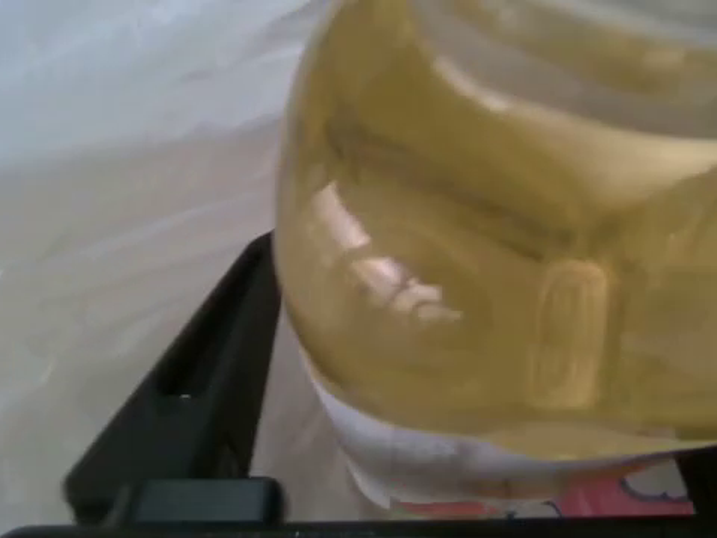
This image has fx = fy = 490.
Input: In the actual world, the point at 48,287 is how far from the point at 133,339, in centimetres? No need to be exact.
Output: around 3 centimetres
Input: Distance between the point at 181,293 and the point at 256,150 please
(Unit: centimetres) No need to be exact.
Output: around 6 centimetres
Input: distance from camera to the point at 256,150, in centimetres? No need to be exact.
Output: around 18 centimetres
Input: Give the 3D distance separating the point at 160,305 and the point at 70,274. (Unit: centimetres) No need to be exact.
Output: around 3 centimetres
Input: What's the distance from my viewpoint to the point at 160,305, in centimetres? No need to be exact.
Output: around 16 centimetres
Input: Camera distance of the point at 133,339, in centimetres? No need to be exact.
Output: around 16 centimetres
